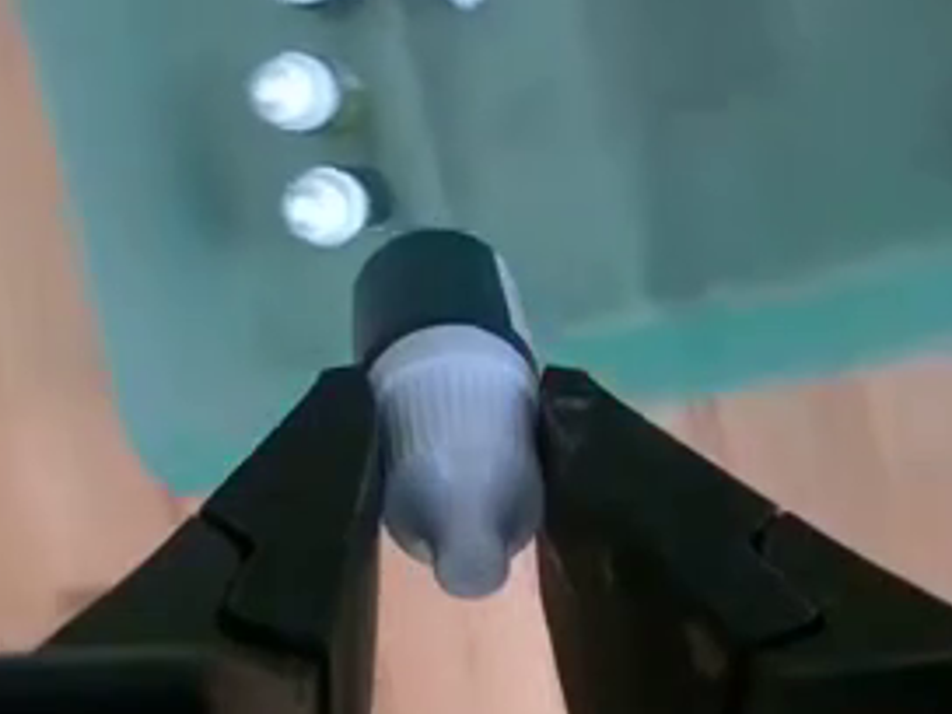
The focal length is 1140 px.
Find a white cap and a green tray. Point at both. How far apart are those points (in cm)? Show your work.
White cap: pixel (292, 82), depth ~ 25.2 cm
Green tray: pixel (698, 117), depth ~ 26.9 cm
Offset across the image ~ 9.6 cm
Depth offset = 26.9 - 25.2 = 1.7 cm
Straight-line distance = sqrt(offset across the image**2 + depth offset**2) = sqrt(9.6**2 + 1.7**2) = 9.7 cm
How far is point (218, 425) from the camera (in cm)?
30.4
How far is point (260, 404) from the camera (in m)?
0.301
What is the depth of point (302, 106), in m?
0.253
